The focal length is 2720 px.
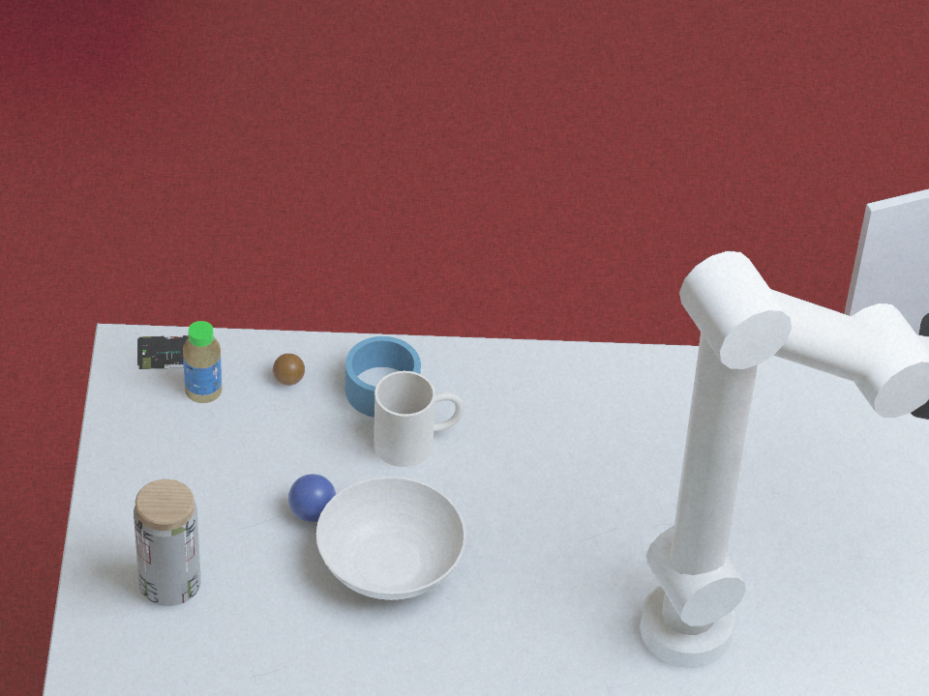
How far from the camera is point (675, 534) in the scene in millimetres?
2966

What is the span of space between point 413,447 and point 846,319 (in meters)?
0.68

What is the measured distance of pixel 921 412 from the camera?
2.90 m

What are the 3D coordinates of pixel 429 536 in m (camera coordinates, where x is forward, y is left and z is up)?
(3.175, 0.041, -0.221)

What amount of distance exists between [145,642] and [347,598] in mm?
236

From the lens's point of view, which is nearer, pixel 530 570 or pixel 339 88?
pixel 530 570

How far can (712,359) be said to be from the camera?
273.3 cm

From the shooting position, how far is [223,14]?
4.93 m

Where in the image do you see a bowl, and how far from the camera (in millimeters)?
(391, 536), 3183 millimeters

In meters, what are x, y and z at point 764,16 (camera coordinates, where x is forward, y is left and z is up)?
(4.987, -0.550, 0.607)

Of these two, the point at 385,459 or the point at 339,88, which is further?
the point at 339,88

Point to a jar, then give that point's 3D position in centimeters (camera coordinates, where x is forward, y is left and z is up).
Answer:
(166, 542), at (301.5, 32.9, -21.6)

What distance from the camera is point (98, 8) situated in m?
4.93

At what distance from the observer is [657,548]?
3025mm

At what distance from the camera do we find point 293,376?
3.32 metres

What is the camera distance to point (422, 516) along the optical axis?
3183 millimetres

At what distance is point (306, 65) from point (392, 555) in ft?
6.08

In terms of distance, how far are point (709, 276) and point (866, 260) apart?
89.4cm
